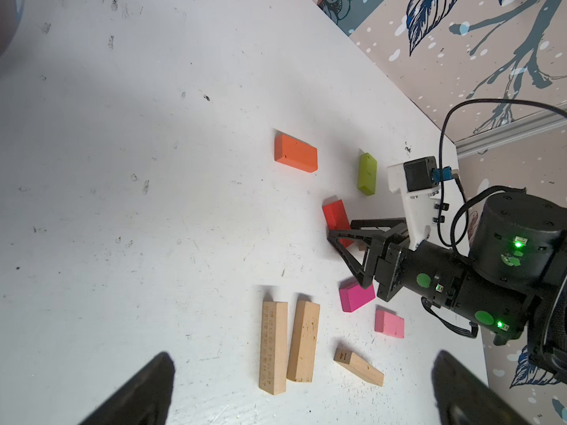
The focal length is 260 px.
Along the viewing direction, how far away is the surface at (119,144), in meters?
Roughly 0.223 meters
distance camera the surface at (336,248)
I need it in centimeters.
Roughly 34.6 centimeters
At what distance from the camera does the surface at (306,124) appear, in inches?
Roughly 14.6 inches
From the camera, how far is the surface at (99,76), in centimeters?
Roughly 22.3 centimeters
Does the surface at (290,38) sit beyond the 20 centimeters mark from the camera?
Yes
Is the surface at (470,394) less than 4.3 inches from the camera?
Yes
